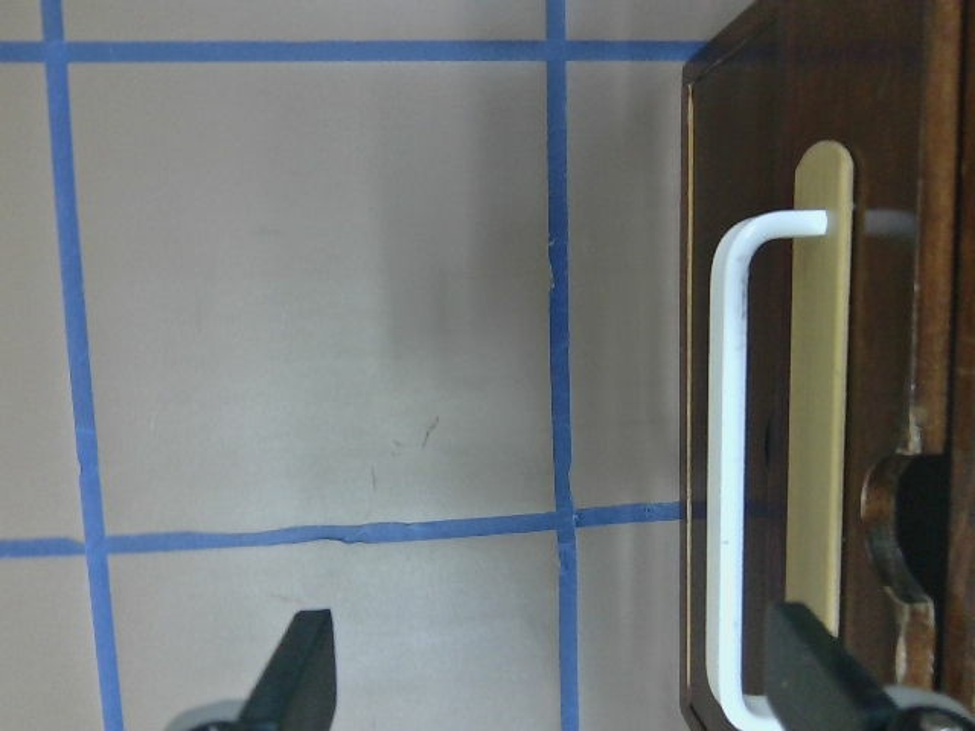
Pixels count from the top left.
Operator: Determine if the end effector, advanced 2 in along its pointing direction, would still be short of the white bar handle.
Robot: Yes
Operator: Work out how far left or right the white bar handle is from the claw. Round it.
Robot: Right 2 in
